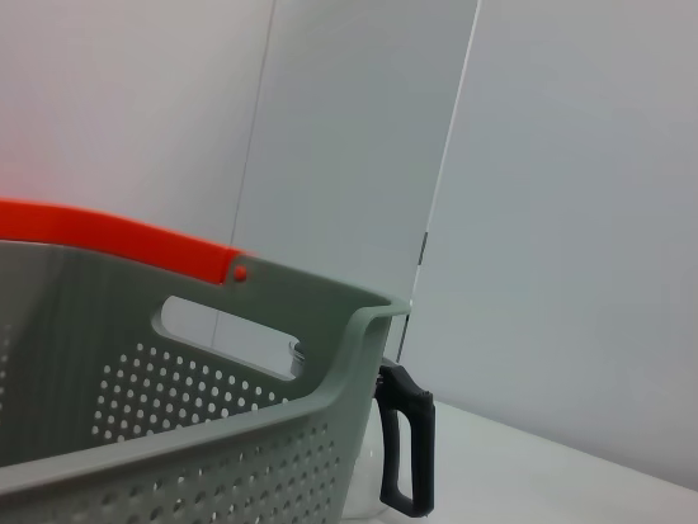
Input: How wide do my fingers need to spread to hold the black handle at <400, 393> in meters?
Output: 0.039 metres
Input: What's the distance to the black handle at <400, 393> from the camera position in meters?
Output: 0.556 metres
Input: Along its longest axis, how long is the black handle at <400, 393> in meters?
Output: 0.104 metres
